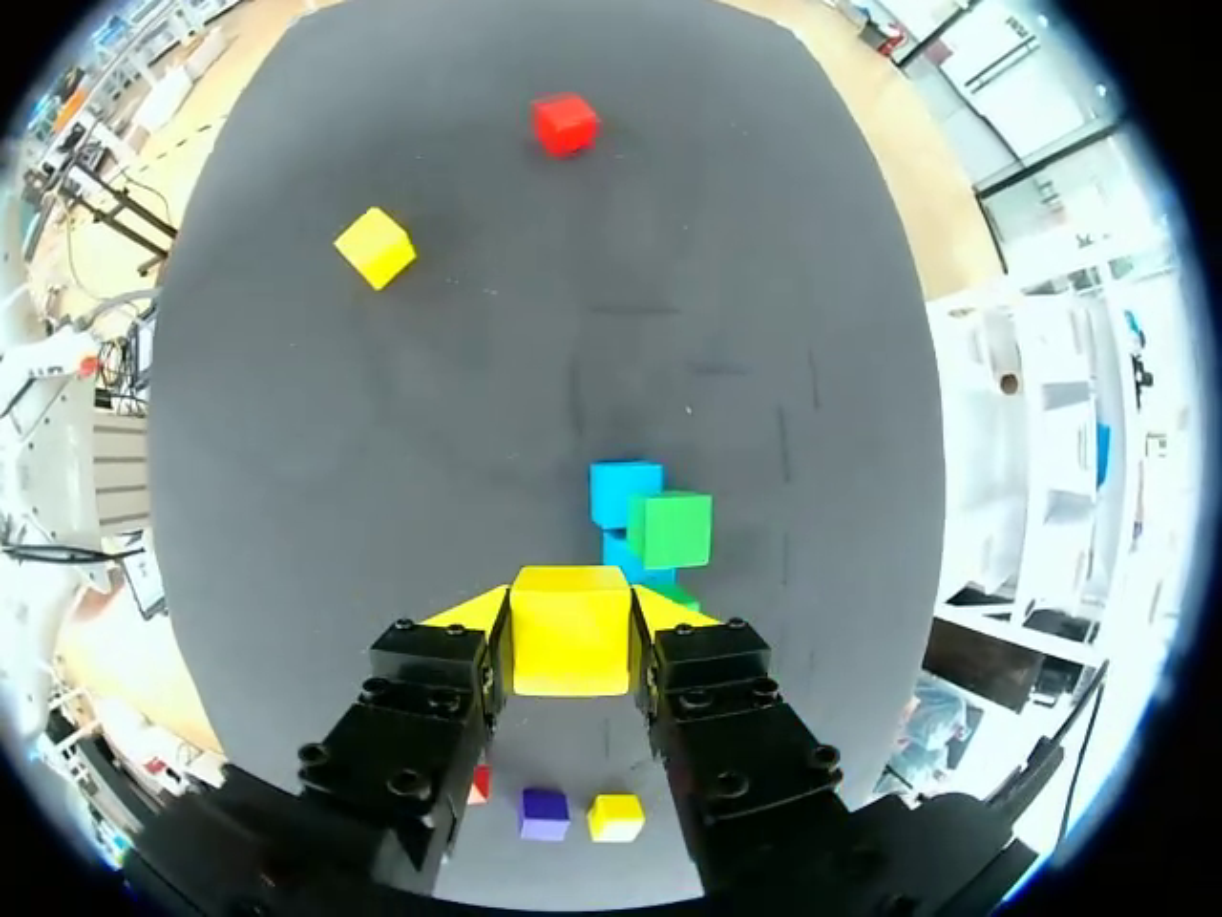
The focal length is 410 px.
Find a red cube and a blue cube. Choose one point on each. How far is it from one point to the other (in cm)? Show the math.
Red cube: pixel (566, 123), depth ≈ 18.8 cm
Blue cube: pixel (617, 482), depth ≈ 18.4 cm
Gap across the image ≈ 21.5 cm
Depth gap = 18.8 − 18.4 = 0.4 cm
Straight-line distance = √(gap across the image² + depth gap²) = √(21.5² + 0.4²) = 21.5 cm
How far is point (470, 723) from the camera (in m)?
0.061
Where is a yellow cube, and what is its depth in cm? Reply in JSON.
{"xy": [375, 243], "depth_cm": 17.0}
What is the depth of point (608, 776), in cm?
20.9
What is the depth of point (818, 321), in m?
0.235
